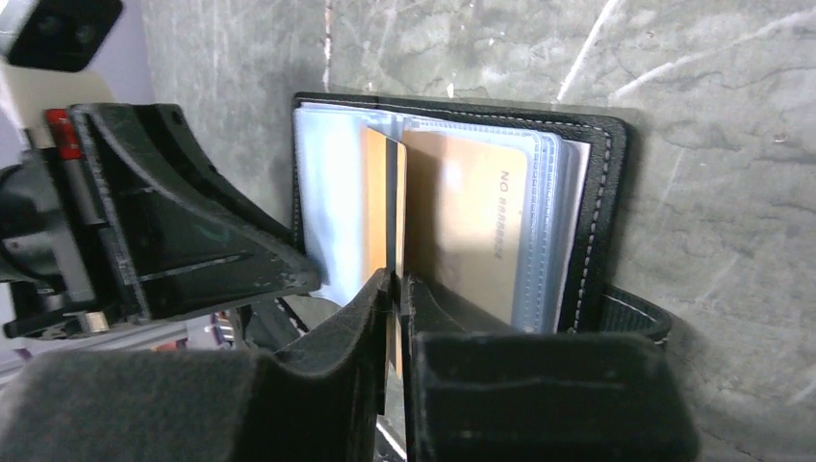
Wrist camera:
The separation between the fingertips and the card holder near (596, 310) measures 6.7 centimeters.
